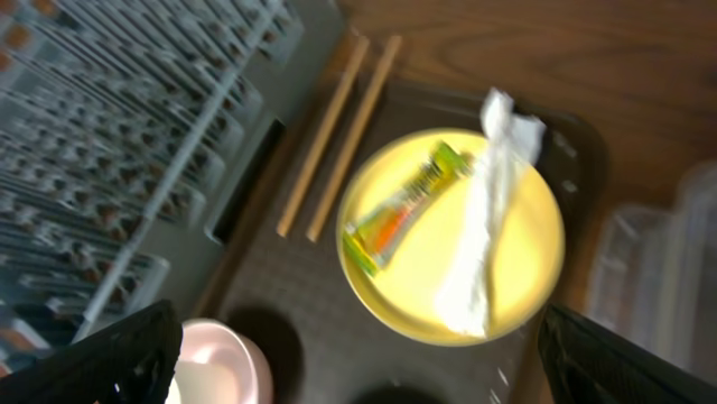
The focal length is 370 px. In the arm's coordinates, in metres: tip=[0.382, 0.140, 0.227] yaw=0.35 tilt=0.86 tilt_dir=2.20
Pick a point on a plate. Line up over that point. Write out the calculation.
Plate: pixel (397, 293)
Going straight down, the gripper lands at: (439, 343)
Offset right in the picture ≈ -0.035 m
Offset up in the picture ≈ 0.041 m
Picture right, in the arm's axes = (cos(yaw), sin(yaw)) = (cos(0.35), sin(0.35)) = (0.939, 0.343)
Picture up, in the arm's axes = (-sin(yaw), cos(yaw)) = (-0.343, 0.939)
Move = offset right × picture right + offset up × picture up = -0.035 × (0.939, 0.343) + 0.041 × (-0.343, 0.939) = (-0.047, 0.026) m
New position = tip + move = (0.382, 0.140) + (-0.047, 0.026) = (0.335, 0.166) m
Length of the move = √((-0.047)² + 0.026²) = 0.054 m
Lined up to begin with (within 0.02 m)? 0.054 ≥ 0.02, so no
